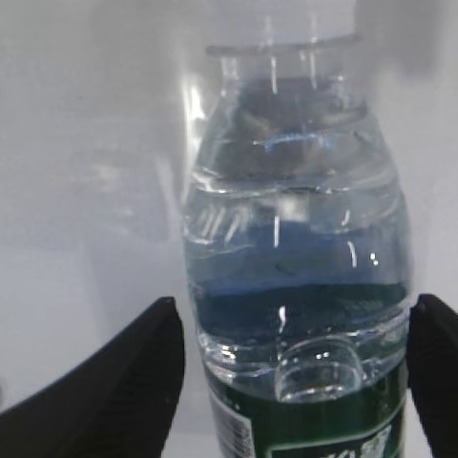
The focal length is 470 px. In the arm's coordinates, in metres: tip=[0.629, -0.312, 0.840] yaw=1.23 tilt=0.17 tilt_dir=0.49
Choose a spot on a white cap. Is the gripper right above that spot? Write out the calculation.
White cap: pixel (241, 23)
Spot straight below the gripper: (294, 309)
Offset right in the image ~ -0.008 m
Offset up in the image ~ 0.063 m
Image right, in the arm's axes = (cos(yaw), sin(yaw)) = (cos(1.23), sin(1.23)) = (0.334, 0.942)
Image up, in the arm's axes = (-sin(yaw), cos(yaw)) = (-0.942, 0.334)
Move = offset right * image right + offset up * image up = -0.008 * (0.334, 0.942) + 0.063 * (-0.942, 0.334) = (-0.062, 0.014) m
Goal = tip + move = (0.629, -0.312) + (-0.062, 0.014) = (0.567, -0.298) m
Distance to move = sqrt((-0.062)**2 + 0.014**2) = 0.064 m
Lined up (within 0.02 m)? 0.064 >= 0.02, so no
